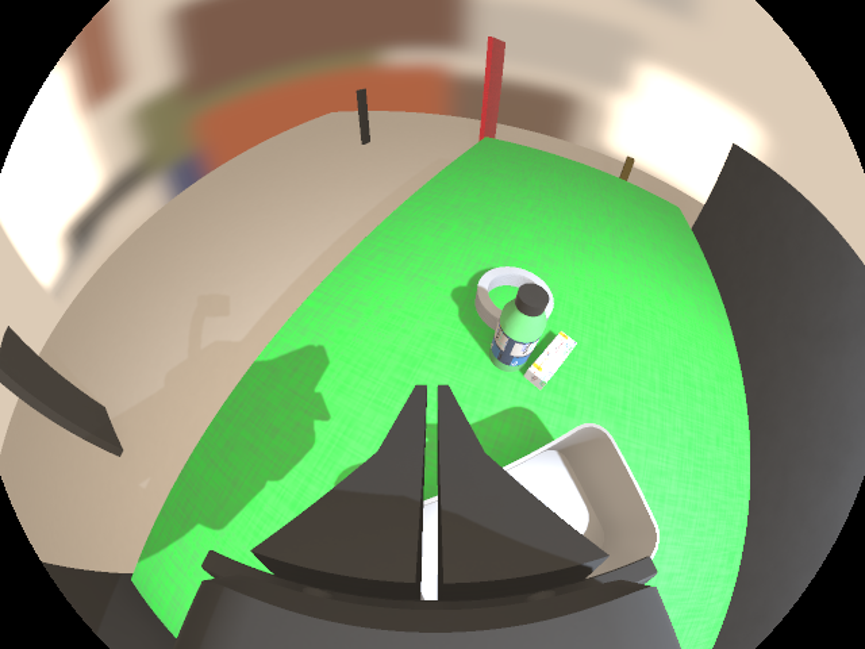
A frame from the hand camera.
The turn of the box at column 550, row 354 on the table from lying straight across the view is 43 deg.
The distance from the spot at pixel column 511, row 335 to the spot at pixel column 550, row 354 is 7.6 cm.
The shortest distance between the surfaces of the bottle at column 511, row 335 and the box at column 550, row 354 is 0.8 cm.
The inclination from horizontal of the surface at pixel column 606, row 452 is 90 deg.
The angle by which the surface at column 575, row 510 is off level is 0 deg.
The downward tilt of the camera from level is 53 deg.
